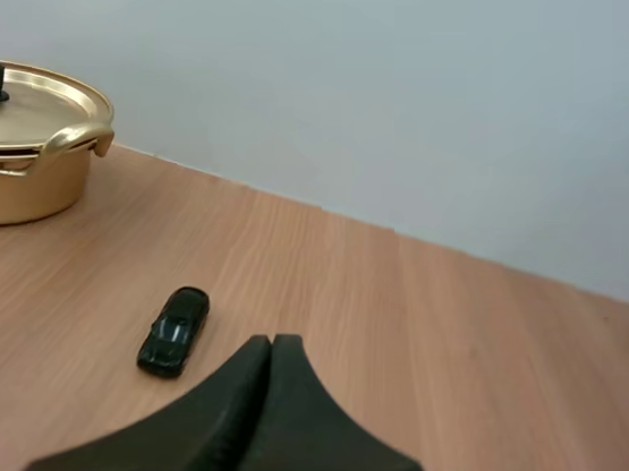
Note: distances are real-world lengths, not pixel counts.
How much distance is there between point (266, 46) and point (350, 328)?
0.903 feet

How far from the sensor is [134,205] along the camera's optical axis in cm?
40.2

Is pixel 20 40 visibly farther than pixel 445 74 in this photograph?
Yes

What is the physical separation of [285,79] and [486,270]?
11.77 inches

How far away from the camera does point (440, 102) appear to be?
1.403 feet

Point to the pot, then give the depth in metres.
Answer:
[18, 146], 0.293 metres

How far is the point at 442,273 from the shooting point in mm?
455

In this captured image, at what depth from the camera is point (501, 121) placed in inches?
16.93

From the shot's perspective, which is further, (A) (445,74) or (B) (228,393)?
(A) (445,74)

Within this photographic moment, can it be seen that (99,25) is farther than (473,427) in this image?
Yes

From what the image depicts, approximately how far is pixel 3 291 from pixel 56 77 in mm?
212

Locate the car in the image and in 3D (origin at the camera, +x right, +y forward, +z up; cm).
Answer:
(173, 332), at (-8.7, 27.4, -6.0)

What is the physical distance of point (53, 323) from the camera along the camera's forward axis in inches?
10.77

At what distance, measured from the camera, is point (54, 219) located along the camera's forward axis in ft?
1.165

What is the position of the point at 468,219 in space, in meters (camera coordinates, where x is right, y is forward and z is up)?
(0.173, 0.487, 0.018)

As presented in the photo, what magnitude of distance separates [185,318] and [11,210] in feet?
0.528

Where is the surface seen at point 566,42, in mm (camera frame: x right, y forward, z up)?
(228, 388, 175)

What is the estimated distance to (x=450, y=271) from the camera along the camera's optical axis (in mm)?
462

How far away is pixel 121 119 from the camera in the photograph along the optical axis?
472 mm
